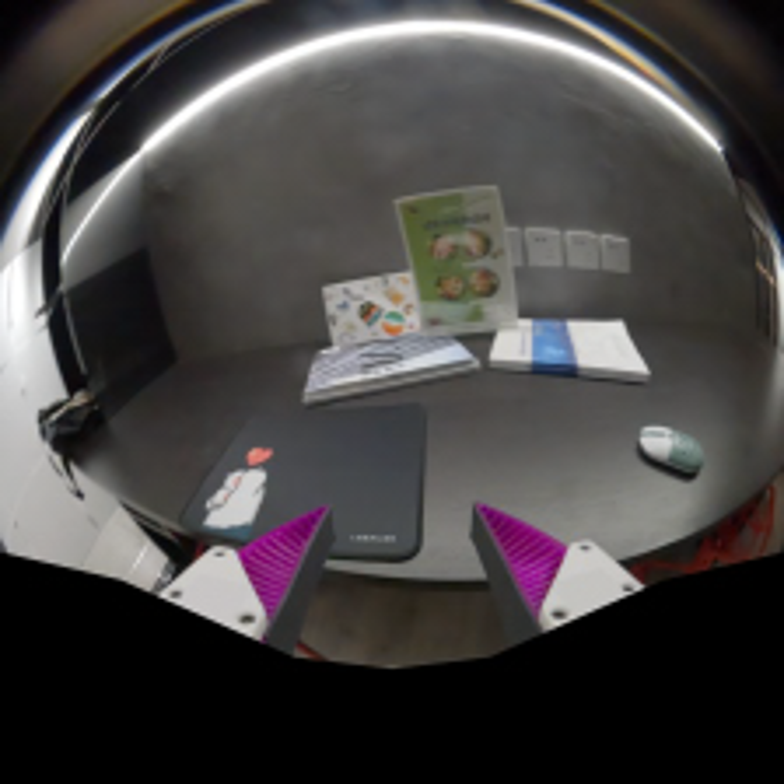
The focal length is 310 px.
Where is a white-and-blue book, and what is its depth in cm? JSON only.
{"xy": [568, 344], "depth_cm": 49.7}
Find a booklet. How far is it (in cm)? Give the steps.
Position in the image: (386, 362)
Edges: (308, 379), (463, 347)
Apparent span = sqrt((463 - 308)**2 + (379 - 347)**2) = 158 px
Physical span ~ 30.0 cm
Depth = focal length * physical span / apparent span = 310 * 30.0 / 158 = 58.9 cm
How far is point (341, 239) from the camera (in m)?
0.658
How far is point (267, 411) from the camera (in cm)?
49.9
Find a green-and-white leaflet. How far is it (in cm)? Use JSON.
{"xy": [449, 246], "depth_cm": 56.2}
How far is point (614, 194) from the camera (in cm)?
45.8
